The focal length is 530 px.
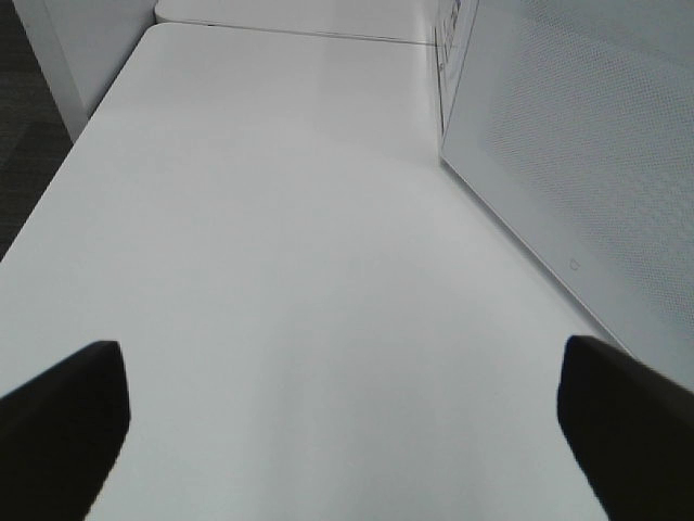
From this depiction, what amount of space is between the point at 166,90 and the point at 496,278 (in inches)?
16.20

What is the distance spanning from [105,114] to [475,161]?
1.261 ft

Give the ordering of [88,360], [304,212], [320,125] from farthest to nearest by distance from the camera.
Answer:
[320,125]
[304,212]
[88,360]

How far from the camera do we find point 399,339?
0.396m

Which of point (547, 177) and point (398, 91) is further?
point (398, 91)

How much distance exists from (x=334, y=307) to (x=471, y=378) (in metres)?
0.112

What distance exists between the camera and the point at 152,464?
0.332 meters

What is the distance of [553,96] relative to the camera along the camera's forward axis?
389 millimetres

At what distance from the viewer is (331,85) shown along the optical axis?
2.034 feet

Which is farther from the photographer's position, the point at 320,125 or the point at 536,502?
the point at 320,125

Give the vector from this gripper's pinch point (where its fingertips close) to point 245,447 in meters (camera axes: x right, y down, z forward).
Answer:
(-0.063, 0.101, 0.220)

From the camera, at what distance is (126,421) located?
121mm

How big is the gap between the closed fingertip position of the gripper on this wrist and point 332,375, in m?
0.263

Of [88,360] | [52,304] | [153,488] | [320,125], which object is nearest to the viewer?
[88,360]

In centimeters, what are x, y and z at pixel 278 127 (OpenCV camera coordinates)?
(-7.0, -11.5, 56.4)

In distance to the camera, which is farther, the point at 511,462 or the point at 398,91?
the point at 398,91

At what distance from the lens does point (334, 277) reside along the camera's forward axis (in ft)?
1.422

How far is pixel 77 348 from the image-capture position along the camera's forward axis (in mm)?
382

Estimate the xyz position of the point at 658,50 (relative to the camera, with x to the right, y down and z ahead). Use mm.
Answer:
(176, -104, 303)

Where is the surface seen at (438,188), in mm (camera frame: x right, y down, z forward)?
(89, -46, 509)

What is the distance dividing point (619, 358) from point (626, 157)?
10.98 inches

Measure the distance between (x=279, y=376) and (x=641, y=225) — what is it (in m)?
0.260

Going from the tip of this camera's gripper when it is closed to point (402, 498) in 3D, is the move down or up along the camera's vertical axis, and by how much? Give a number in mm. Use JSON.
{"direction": "down", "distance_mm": 125}

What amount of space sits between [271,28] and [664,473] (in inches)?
27.80

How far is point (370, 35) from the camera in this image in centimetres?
70.5

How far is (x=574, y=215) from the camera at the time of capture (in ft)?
1.317

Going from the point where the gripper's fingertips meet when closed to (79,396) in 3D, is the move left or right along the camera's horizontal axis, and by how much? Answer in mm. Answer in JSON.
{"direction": "left", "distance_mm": 49}
